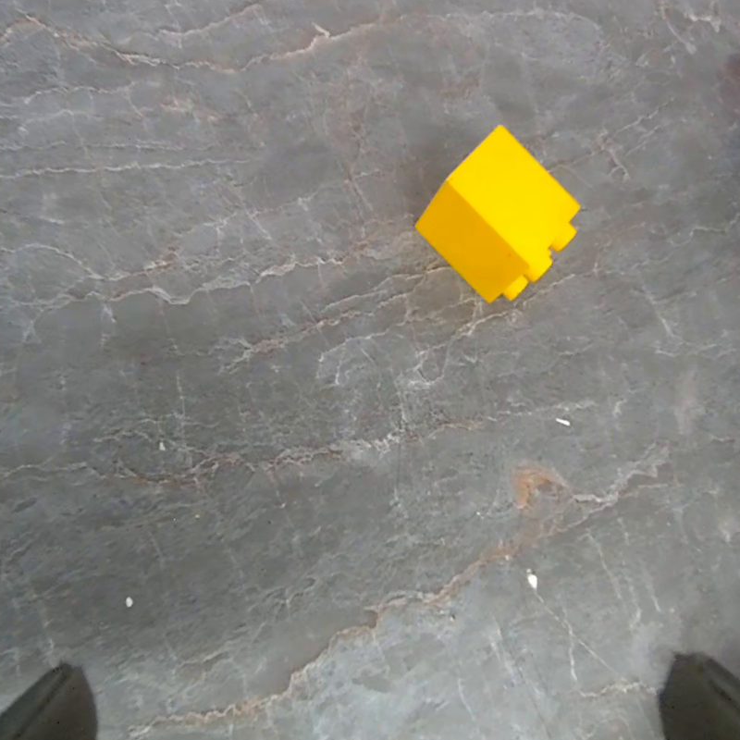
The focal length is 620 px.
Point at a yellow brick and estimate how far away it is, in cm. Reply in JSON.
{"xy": [496, 211], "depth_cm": 20.1}
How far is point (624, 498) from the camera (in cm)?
22.2
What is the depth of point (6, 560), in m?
0.165
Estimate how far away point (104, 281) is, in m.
0.192
